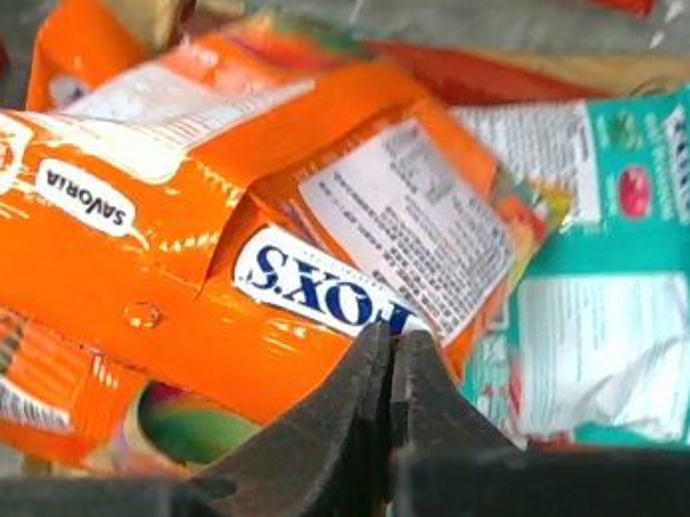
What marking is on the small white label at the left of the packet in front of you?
The word "Savoria" in dark letters.

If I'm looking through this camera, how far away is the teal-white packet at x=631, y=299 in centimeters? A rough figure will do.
25 centimetres.

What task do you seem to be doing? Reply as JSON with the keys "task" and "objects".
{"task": "picking packets from a pile", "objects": "plastic packets"}

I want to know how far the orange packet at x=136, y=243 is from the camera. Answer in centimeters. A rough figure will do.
15 centimetres.

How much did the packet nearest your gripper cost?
Can't tell from the photo.

